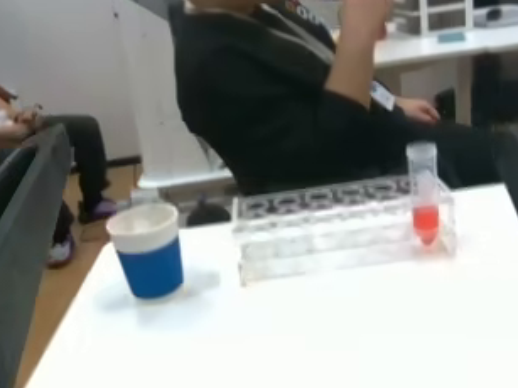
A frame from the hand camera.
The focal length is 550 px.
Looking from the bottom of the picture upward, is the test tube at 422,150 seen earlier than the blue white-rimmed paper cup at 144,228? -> no
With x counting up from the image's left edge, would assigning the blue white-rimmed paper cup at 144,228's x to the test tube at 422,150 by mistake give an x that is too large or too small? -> too small
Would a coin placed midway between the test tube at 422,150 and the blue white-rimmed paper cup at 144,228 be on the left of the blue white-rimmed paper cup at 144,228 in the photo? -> no
